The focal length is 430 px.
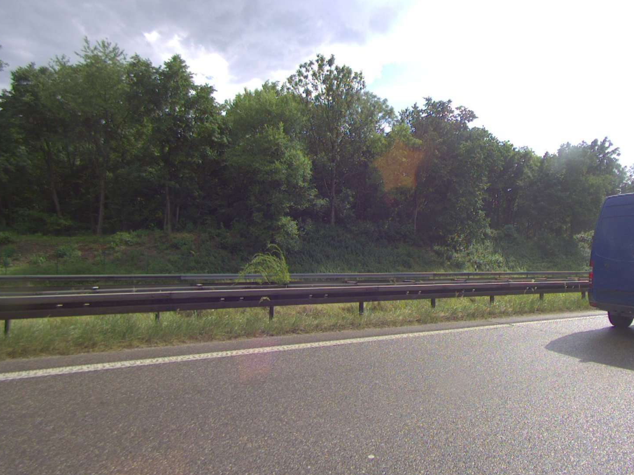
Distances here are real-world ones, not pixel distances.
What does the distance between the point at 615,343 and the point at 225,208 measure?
43024 millimetres

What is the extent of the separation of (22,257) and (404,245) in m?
30.7

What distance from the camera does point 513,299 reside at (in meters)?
10.5

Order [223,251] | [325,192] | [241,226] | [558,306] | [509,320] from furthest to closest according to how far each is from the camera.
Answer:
[325,192] → [241,226] → [223,251] → [558,306] → [509,320]

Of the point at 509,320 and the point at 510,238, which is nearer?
the point at 509,320

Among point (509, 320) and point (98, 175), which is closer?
point (509, 320)

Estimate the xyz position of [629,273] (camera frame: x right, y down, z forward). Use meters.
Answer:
(5.31, 0.58, 6.95)

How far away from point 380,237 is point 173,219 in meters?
19.1

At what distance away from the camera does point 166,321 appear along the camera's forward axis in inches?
275

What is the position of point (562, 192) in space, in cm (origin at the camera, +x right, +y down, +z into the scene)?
(3251, -569, 5500)

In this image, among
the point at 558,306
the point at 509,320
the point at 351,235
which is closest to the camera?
the point at 509,320

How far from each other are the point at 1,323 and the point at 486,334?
299 inches

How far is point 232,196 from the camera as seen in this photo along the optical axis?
157 ft

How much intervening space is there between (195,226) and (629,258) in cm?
3804

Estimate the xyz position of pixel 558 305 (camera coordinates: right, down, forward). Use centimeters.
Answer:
(636, 171, 1088)

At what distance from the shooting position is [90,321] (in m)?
6.96

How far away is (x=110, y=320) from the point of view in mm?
6770

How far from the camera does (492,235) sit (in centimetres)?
5054

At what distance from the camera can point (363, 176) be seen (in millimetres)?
50856

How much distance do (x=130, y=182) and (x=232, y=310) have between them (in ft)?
116

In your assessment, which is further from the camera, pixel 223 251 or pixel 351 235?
pixel 351 235

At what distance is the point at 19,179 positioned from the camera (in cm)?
4882

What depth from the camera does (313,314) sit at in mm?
8173
